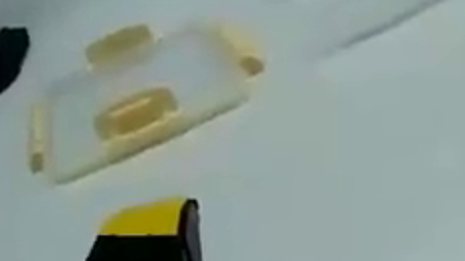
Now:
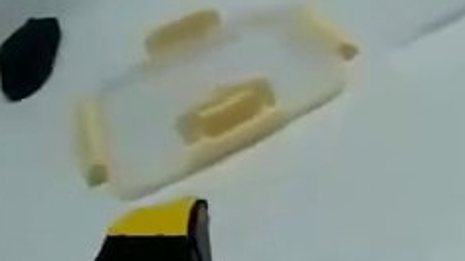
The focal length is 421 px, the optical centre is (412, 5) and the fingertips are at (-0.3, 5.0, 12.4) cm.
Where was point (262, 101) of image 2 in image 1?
[164, 107]
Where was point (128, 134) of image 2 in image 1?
[65, 130]
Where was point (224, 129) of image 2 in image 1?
[133, 129]
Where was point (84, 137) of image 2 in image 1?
[31, 132]
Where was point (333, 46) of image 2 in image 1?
[237, 60]
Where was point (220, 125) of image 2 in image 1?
[129, 126]
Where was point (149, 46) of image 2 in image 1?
[89, 55]
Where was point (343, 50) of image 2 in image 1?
[247, 64]
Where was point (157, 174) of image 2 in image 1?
[79, 164]
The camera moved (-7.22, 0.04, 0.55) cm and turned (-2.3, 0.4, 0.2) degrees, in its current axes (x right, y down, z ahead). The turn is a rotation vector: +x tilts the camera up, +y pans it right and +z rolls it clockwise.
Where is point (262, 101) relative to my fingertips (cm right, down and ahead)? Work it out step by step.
In image 1: (164, 107)
Lens distortion: too large to triangulate
Depth ≈ 22.4 cm
Right of the camera ≈ -8.6 cm
Down from the camera ≈ 5.5 cm
Offset = (right, down, depth) - fingertips = (-8.6, 5.5, 22.4) - (-0.3, 5.0, 12.4) = (-8.3, 0.5, 10.0) cm
Between the fingers? no
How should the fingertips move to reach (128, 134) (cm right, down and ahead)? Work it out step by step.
In image 1: (65, 130)
Lens distortion: too large to triangulate
Depth ≈ 21.9 cm
Right of the camera ≈ -18.6 cm
Down from the camera ≈ 8.4 cm
Offset = (right, down, depth) - fingertips = (-18.6, 8.4, 21.9) - (-0.3, 5.0, 12.4) = (-18.3, 3.4, 9.5) cm
Between the fingers? no
